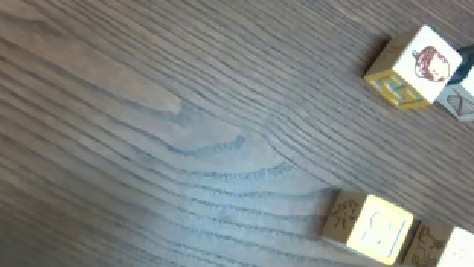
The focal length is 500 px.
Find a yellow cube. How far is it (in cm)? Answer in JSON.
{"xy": [369, 223], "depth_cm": 26.1}
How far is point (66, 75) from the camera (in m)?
0.258
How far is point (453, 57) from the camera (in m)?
0.263
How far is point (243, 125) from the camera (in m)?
0.277
